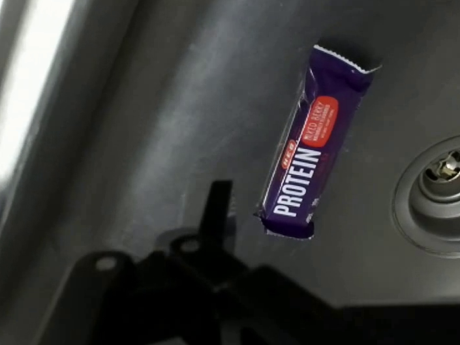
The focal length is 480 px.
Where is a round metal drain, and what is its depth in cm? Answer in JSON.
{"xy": [444, 188], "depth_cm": 38.9}
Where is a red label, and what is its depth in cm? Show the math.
Location: (322, 115)
Edge pixels: (311, 146), (329, 96)
Size in pixels = sqrt((329 - 311)**2 + (146 - 96)**2) = 53 px
Real size ~ 3.7 cm
Distance from the camera = focal length * real size / size in pixels = 480 * 3.7 / 53 = 33.5 cm
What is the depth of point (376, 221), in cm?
38.1
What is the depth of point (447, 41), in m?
0.316
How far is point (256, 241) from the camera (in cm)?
37.3
